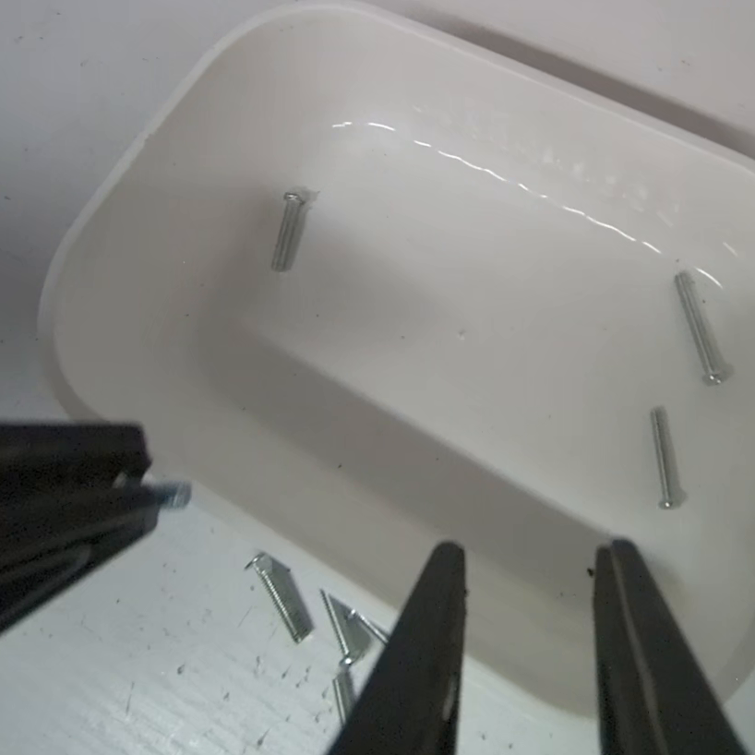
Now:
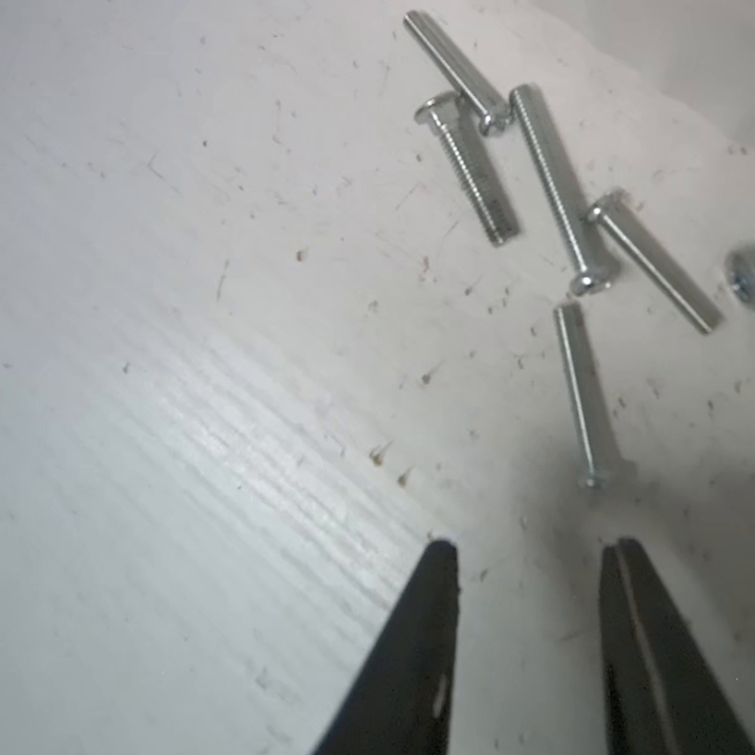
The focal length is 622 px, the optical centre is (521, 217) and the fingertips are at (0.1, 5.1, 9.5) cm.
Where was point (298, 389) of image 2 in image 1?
out of view
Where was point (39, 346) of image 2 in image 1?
out of view
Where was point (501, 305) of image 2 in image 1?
[304, 680]
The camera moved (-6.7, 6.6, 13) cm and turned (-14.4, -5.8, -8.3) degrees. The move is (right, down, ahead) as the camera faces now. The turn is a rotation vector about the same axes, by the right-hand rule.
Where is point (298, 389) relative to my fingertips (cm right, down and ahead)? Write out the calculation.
Same point in image 1: out of view, so can't triangulate
Estimated depth ≈ 13.0 cm
Right of the camera ≈ -4.7 cm
Down from the camera ≈ 3.3 cm
Offset = (right, down, depth) − fingertips = (-4.7, 3.3, 13.0) − (0.1, 5.1, 9.5) = (-4.8, -1.8, 3.5) cm
Is that point where the fingertips would close? no
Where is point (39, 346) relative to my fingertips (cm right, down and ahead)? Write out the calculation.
Same point in image 1: out of view, so can't triangulate
Estimated depth ≈ 13.6 cm
Right of the camera ≈ -10.6 cm
Down from the camera ≈ 2.6 cm
Offset = (right, down, depth) − fingertips = (-10.6, 2.6, 13.6) − (0.1, 5.1, 9.5) = (-10.7, -2.5, 4.1) cm
Is that point where the fingertips would close? no
